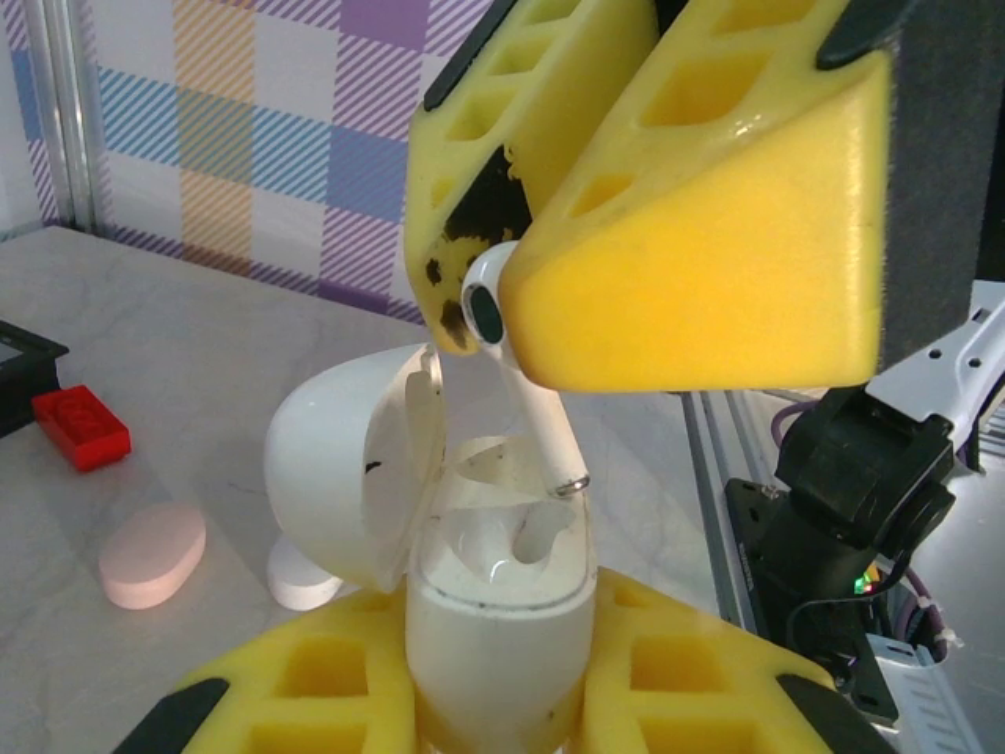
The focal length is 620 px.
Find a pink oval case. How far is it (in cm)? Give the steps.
Position in the image: (151, 556)
Edges: (124, 524), (182, 583)
Size in pixels = sqrt((182 - 124)^2 + (583 - 524)^2) = 83 px
Real size ≈ 4.5 cm
Distance = focal length * real size / size in pixels = 620 * 4.5 / 83 = 33.6 cm
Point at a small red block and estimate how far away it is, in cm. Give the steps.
Position in the image: (85, 431)
Edges: (58, 445), (104, 405)
Size in pixels = sqrt((104 - 58)^2 + (445 - 405)^2) = 61 px
Real size ≈ 3.7 cm
Distance = focal length * real size / size in pixels = 620 * 3.7 / 61 = 37.6 cm
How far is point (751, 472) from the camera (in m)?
0.547
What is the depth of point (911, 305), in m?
0.066
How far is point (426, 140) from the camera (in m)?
0.089
